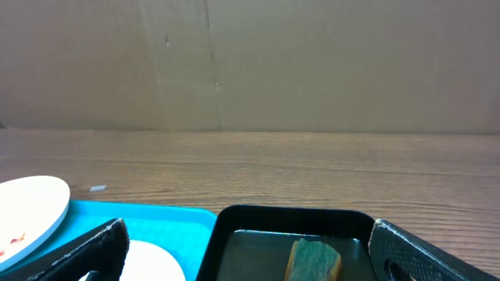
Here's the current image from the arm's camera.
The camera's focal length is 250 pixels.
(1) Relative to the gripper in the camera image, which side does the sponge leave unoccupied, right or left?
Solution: left
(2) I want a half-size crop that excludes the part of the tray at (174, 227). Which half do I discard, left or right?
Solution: left
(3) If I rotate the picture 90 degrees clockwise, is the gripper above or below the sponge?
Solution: above
